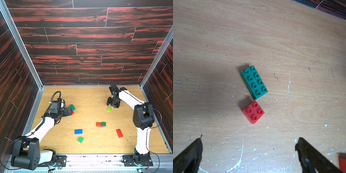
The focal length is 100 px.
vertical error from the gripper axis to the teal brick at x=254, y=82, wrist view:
0.1 in up
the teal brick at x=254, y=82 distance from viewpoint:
8.2 in
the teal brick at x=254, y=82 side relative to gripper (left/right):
right
